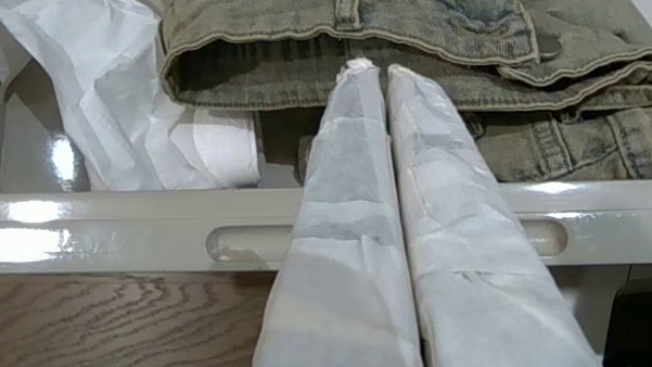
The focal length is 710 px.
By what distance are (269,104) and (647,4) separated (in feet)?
0.908

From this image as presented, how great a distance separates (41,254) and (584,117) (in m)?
0.234

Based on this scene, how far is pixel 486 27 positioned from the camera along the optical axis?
1.046 ft

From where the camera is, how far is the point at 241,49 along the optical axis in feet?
1.173

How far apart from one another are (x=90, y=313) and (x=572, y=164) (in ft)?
2.277

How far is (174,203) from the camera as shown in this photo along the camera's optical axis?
273mm

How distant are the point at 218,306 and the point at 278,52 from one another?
556mm

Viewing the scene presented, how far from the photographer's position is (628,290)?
588 mm

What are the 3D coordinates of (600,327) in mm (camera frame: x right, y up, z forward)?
(226, -117, 593)

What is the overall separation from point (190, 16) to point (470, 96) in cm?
14.3

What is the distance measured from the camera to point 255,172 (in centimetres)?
41.5

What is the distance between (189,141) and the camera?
0.403 metres

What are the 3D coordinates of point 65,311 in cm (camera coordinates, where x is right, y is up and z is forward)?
(-31.2, -15.2, 86.2)

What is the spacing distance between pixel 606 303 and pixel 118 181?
1.352 ft

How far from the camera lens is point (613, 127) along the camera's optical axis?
0.996ft

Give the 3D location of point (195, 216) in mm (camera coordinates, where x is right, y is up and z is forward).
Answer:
(-49, -12, 269)

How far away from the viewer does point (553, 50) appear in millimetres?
314

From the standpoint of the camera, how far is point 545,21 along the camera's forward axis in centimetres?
35.0
